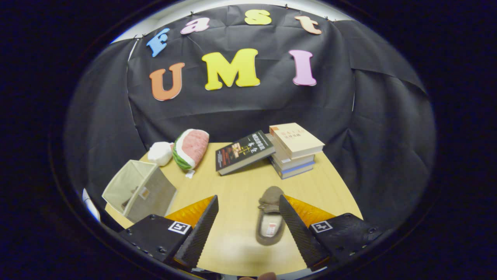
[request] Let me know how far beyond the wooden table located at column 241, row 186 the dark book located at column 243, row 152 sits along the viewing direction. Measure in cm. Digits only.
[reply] 7.6
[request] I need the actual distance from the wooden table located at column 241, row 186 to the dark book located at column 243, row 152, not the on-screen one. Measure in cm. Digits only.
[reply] 16.7
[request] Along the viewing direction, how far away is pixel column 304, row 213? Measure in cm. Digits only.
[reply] 9.3
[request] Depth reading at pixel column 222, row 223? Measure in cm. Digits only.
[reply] 28.5
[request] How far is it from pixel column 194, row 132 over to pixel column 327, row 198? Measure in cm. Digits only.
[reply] 71.0
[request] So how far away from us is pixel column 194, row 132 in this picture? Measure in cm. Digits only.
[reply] 62.2
